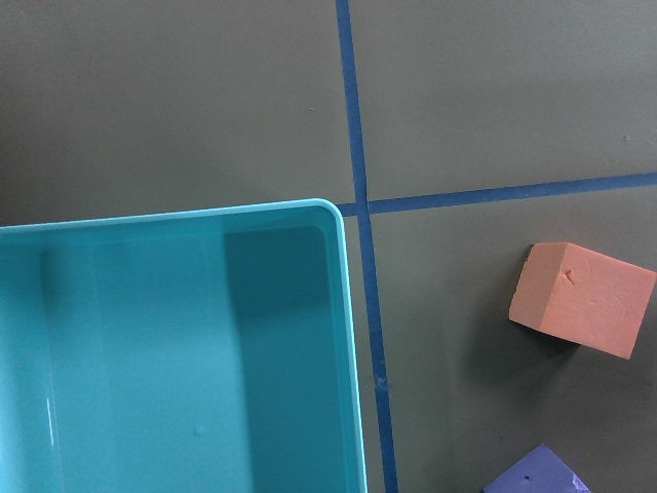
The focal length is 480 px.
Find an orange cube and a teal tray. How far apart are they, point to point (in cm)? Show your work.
Orange cube: pixel (578, 295), depth ≈ 31.0 cm
Teal tray: pixel (177, 346), depth ≈ 36.5 cm
Offset across the image ≈ 28.1 cm
Depth offset = 36.5 - 31.0 = 5.5 cm
Straight-line distance = sqrt(offset across the image^2 + depth offset^2) = sqrt(28.1^2 + 5.5^2) = 28.6 cm
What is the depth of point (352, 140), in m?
0.365
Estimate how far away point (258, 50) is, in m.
0.364
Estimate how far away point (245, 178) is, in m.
0.365
